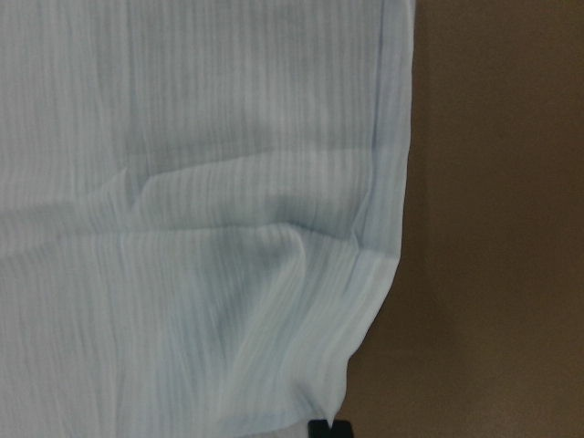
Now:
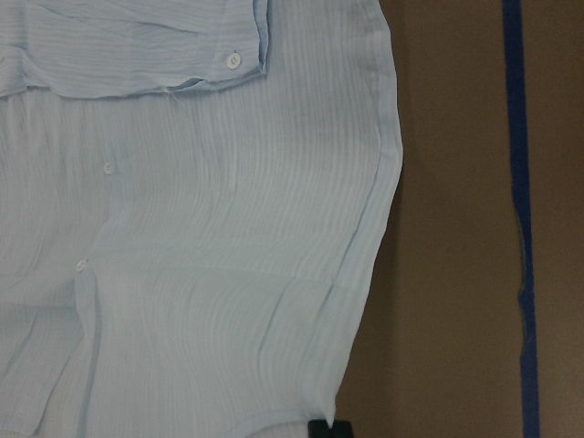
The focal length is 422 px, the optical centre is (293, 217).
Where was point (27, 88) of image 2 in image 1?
out of view
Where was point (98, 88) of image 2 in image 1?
out of view
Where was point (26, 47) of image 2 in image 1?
out of view
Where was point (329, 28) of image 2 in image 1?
out of view
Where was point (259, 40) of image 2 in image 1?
out of view
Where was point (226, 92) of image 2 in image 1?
out of view
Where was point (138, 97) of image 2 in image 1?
out of view
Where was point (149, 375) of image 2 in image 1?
out of view
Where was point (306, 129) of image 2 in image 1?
out of view
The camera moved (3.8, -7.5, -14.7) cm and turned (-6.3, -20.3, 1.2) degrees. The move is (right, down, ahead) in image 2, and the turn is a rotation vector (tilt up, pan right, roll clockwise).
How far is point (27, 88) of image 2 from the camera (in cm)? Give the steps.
Same point in image 1: out of view, so can't triangulate
Depth ~ 46.7 cm
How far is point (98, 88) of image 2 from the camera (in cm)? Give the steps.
Same point in image 1: out of view, so can't triangulate
Depth ~ 41.1 cm
